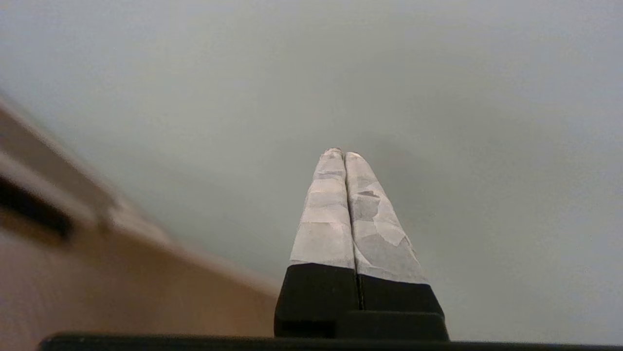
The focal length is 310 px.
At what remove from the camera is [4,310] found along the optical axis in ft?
2.880

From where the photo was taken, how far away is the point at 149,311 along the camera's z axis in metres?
0.883

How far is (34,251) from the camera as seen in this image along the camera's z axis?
960mm

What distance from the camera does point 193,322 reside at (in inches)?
34.34

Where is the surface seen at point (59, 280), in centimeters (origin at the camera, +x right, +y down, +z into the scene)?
(-76.7, 31.0, 92.2)

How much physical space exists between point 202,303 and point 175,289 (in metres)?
0.093

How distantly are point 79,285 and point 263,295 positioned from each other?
1.813 ft

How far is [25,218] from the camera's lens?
0.819 metres

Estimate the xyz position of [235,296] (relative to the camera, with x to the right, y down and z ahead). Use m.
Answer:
(-0.231, 0.349, 0.911)

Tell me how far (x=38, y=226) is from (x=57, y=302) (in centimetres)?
23.1

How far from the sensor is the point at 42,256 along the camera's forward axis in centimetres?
95.5

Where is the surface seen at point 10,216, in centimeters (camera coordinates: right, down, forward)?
(-77.2, 10.0, 77.9)

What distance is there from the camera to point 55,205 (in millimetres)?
842

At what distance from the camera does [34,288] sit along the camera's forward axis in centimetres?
90.9

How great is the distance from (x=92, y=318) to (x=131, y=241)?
0.761 feet

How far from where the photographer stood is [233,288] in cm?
92.1
